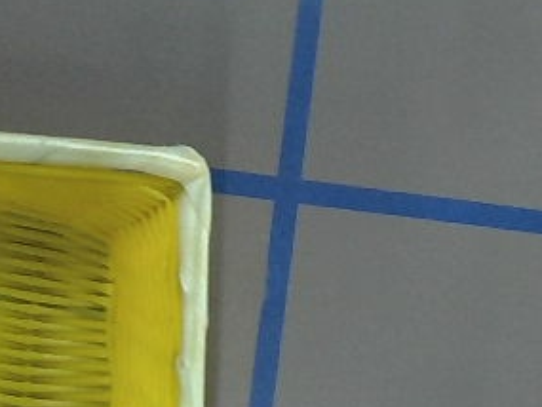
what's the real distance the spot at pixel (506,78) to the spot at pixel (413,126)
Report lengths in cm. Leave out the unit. 4.5
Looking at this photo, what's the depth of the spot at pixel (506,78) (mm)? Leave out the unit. 367
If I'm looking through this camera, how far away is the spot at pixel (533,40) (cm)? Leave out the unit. 36.8
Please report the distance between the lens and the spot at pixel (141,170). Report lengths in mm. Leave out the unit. 286
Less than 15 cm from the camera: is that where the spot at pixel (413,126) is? nope
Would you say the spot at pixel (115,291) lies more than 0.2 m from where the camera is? yep
